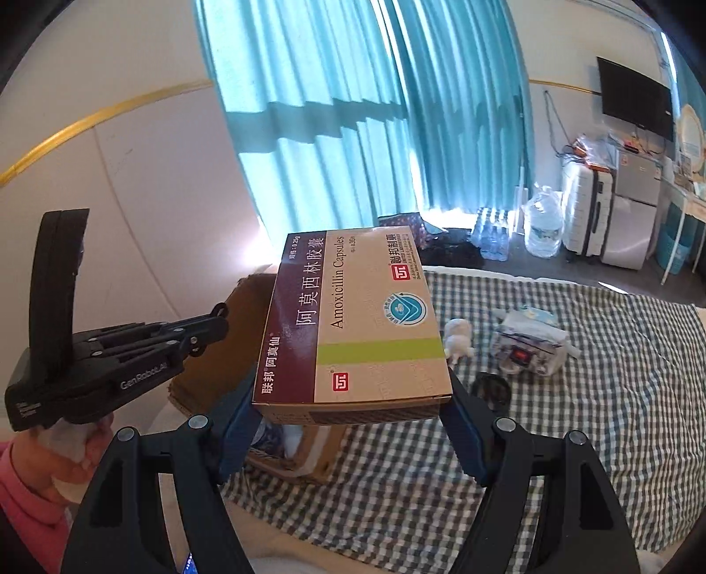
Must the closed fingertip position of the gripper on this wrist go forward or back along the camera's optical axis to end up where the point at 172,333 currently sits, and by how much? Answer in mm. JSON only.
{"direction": "forward", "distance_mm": 29}

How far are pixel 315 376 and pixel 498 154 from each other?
2.09 meters

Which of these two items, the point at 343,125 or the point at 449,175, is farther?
the point at 449,175

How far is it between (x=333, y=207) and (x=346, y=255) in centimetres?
101.4

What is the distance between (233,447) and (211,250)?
0.59m

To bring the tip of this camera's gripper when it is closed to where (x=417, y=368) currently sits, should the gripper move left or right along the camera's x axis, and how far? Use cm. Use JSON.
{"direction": "right", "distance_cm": 2.3}

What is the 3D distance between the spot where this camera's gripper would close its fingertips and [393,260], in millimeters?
59

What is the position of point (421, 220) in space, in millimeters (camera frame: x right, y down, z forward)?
(470, -519, 1766)

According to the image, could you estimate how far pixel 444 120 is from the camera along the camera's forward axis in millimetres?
1588

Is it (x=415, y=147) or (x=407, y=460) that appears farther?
(x=415, y=147)

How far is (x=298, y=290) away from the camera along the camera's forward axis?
0.414ft

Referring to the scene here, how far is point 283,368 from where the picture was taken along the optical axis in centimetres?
10.0

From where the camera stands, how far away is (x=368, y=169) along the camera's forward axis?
1311 millimetres

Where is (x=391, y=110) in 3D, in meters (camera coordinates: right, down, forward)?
(0.257, -1.212, 1.464)

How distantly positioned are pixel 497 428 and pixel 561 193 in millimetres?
1879

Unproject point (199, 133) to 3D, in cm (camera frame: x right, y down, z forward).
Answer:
(-34.6, -37.0, 46.3)

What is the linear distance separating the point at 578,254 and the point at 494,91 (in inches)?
48.26

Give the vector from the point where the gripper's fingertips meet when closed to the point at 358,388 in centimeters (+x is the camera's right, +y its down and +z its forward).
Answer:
(0.1, -0.4, -3.6)

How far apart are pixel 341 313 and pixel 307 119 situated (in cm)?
100.6

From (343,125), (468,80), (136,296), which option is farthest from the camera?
(468,80)

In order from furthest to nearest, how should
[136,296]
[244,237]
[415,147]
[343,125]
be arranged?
[415,147]
[343,125]
[244,237]
[136,296]

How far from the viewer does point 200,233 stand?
1.757ft

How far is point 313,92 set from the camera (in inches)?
33.00

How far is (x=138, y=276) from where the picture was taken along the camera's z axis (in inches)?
16.44

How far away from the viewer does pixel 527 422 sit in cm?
30.0

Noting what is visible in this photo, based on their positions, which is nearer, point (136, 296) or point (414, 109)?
point (136, 296)

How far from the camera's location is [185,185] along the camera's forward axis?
47.4 cm
